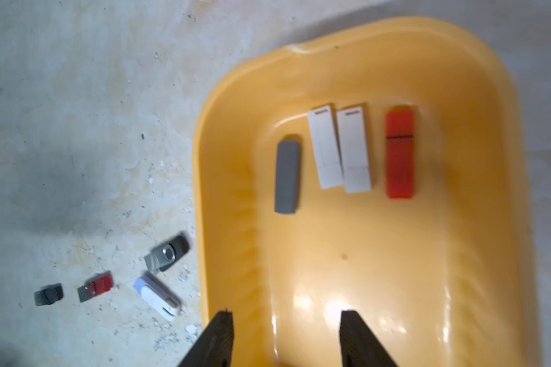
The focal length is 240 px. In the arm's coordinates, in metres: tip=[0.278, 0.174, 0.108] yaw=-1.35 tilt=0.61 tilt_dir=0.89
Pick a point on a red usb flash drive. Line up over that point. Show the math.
Red usb flash drive: at (400, 116)
Going straight down, the gripper lands at: (329, 258)
Gap right in the picture ~ 0.047 m
Gap up in the picture ~ 0.094 m
Picture right, in the arm's axes = (cos(yaw), sin(yaw)) = (cos(-1.35), sin(-1.35)) = (0.219, -0.976)
Picture up, in the arm's axes = (-sin(yaw), cos(yaw)) = (0.976, 0.219)
Move = gap right * picture right + gap up * picture up = 0.047 * (0.219, -0.976) + 0.094 * (0.976, 0.219) = (0.102, -0.025) m
Goal = tip + move = (0.278, 0.174) + (0.102, -0.025) = (0.380, 0.149) m
Distance to move = sqrt(0.102**2 + (-0.025)**2) = 0.105 m
Lined up before moving (within 0.02 m)? 0.105 >= 0.02, so no
